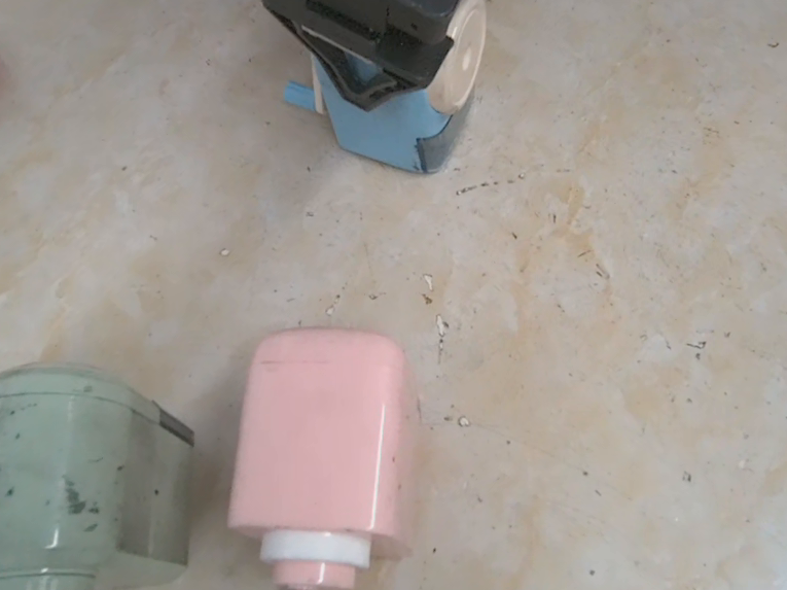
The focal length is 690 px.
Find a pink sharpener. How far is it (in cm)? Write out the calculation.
Position in the image: (331, 397)
Opposite edges: (231, 487), (405, 500)
Span in pixels = √((405 − 231)² + (500 − 487)²) = 174 px
Physical span ≈ 6.0 cm
Depth = focal length × physical span / span in pixels = 690 × 6.0 / 174 = 23.8 cm
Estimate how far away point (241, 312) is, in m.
0.33
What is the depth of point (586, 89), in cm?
36.1
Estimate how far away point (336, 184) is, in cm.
35.5
